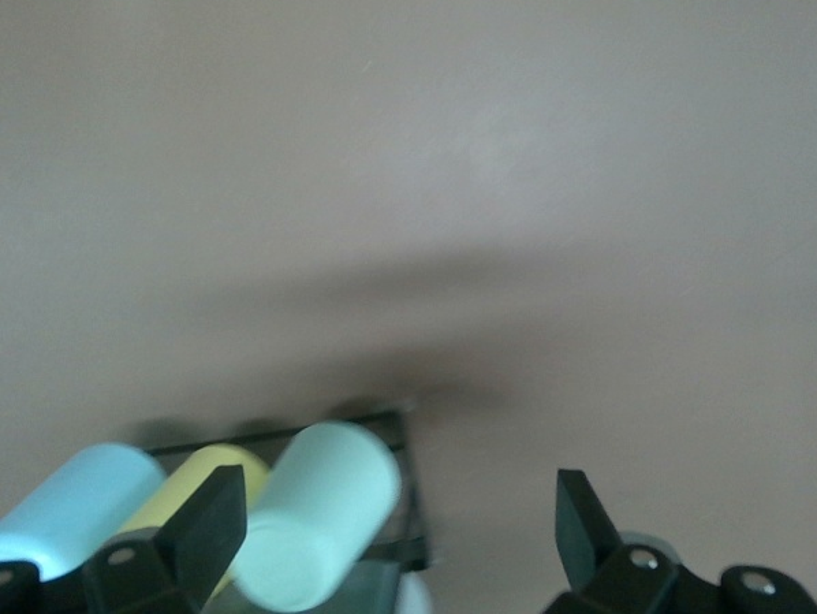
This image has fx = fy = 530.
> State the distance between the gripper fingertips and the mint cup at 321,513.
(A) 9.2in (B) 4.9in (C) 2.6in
(B)
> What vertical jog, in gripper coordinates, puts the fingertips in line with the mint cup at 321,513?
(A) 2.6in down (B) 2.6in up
(A)
